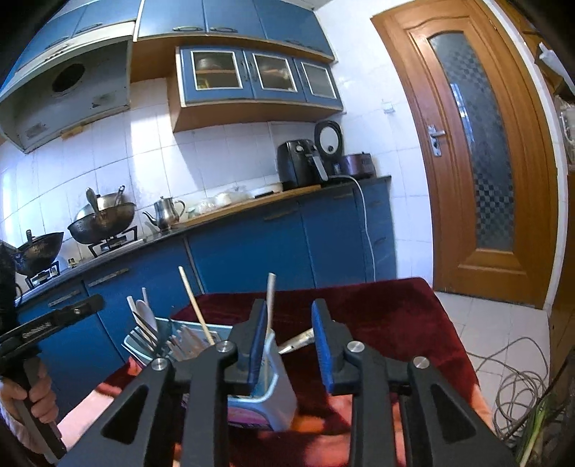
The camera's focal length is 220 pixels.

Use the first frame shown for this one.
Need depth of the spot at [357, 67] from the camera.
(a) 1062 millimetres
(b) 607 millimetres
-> (a) 1062 millimetres
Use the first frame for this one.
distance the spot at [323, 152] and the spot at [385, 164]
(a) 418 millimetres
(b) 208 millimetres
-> (a) 418 millimetres
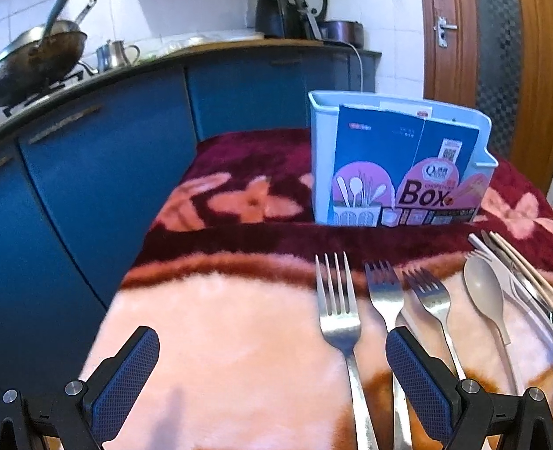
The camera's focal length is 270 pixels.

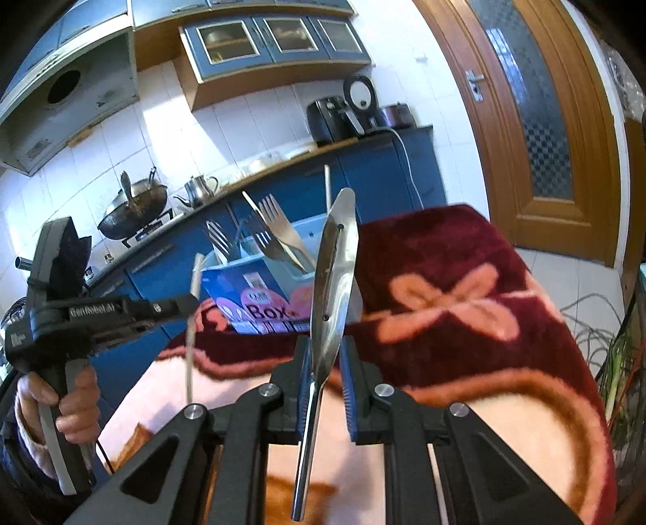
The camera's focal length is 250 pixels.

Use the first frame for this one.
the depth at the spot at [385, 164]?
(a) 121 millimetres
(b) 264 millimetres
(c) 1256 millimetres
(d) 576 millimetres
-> (c) 1256 millimetres
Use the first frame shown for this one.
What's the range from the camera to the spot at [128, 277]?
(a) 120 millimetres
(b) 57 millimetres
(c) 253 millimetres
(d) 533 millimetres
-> (d) 533 millimetres
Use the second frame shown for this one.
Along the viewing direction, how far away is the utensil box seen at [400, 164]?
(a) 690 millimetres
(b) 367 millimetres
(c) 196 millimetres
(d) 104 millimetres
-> (c) 196 millimetres
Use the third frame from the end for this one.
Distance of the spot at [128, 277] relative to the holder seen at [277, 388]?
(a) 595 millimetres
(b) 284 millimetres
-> (a) 595 millimetres
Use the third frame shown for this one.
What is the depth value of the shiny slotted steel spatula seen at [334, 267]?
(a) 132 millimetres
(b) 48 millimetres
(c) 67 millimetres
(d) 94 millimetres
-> (a) 132 millimetres
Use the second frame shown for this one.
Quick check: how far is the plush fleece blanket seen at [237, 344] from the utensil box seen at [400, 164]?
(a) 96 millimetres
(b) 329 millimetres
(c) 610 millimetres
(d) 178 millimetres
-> (d) 178 millimetres
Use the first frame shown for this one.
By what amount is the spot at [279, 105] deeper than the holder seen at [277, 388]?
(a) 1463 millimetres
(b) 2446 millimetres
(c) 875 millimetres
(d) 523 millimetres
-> (c) 875 millimetres
